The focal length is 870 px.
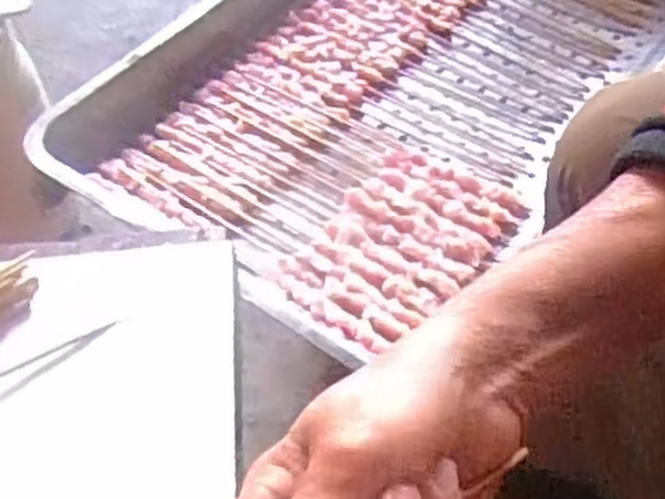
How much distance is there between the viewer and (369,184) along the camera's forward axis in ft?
2.20

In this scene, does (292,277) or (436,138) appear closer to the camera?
(292,277)

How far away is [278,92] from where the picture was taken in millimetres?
729

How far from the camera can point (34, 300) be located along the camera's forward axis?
44.4 cm

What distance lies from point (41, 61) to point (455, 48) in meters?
0.55

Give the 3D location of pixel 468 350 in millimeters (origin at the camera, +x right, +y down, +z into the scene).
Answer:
(46, 34, 292)

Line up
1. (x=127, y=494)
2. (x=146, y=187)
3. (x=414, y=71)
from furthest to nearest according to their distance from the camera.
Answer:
(x=414, y=71) > (x=146, y=187) > (x=127, y=494)

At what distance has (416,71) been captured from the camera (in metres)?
0.76

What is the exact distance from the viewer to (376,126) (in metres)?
0.71

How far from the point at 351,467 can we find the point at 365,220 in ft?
1.33

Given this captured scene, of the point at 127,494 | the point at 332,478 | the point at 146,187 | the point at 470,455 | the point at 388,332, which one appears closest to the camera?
the point at 332,478

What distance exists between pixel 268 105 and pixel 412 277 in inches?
7.90

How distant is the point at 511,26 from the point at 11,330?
53.1 cm

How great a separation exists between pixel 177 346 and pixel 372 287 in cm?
21.9

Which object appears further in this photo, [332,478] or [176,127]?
[176,127]

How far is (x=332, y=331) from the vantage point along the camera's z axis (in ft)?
1.95

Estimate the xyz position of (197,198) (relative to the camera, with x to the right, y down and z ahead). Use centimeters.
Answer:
(-10.1, -3.9, 66.8)

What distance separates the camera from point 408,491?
0.26 meters

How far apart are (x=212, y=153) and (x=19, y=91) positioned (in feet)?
0.68

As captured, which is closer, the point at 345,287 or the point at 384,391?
the point at 384,391

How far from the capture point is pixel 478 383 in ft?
0.95

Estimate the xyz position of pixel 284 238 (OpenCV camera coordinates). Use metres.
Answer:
(-0.034, -0.008, 0.645)

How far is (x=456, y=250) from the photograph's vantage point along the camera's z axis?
63.8 centimetres
